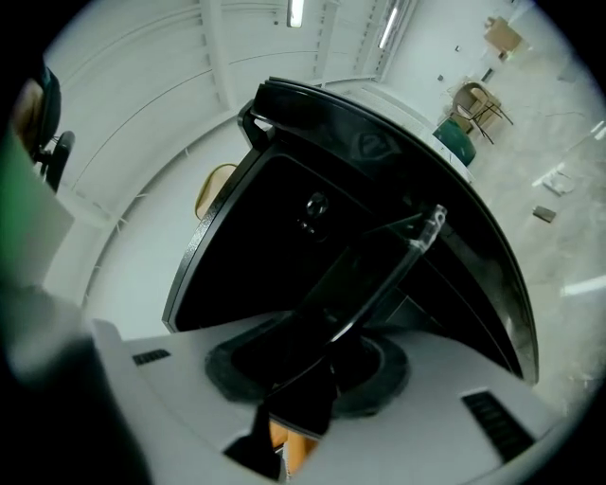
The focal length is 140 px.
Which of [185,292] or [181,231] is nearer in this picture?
[185,292]

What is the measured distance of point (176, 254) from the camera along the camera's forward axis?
874mm

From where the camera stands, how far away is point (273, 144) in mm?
144

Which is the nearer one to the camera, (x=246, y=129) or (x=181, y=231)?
(x=246, y=129)

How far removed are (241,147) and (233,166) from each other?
1456mm

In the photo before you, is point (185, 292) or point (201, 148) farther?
point (201, 148)

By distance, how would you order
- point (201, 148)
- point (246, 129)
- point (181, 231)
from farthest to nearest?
point (201, 148), point (181, 231), point (246, 129)

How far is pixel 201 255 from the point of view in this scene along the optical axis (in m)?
0.15

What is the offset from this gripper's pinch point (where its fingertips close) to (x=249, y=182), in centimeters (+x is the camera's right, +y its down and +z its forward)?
(-5.9, -12.0, 4.1)

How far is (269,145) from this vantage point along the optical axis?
0.14 m

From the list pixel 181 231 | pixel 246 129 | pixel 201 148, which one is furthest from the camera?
pixel 201 148

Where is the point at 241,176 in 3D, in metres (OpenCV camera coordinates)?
(-0.077, -0.076, 0.149)

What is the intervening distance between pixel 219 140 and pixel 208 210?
5.829 ft

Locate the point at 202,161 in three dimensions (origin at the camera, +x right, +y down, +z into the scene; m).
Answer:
(-1.079, -0.820, 1.148)

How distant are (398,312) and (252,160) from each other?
0.53 meters

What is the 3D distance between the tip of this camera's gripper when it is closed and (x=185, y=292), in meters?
0.18

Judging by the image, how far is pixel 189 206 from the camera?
994 mm

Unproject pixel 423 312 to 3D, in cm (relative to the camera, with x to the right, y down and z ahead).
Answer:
(39.6, 24.1, 37.9)

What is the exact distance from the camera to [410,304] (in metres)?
0.39

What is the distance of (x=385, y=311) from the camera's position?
38.8 centimetres

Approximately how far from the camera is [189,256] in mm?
157

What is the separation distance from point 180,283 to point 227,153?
1.52 meters

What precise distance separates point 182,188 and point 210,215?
1475 millimetres

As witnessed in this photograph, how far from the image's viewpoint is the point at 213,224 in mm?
153

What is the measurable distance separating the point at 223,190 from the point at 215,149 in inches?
65.21
